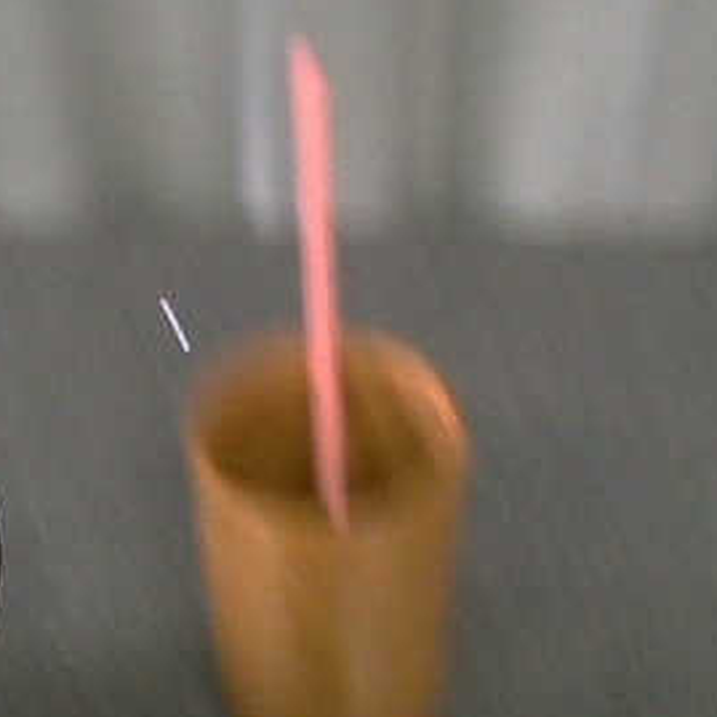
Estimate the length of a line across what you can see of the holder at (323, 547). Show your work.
True size: about 7.6 cm
Opposite edges: (201, 555), (454, 555)
Apparent size = 454 - 201 = 253 px
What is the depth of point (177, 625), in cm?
40.6
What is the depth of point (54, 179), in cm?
63.2
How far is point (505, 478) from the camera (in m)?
0.467
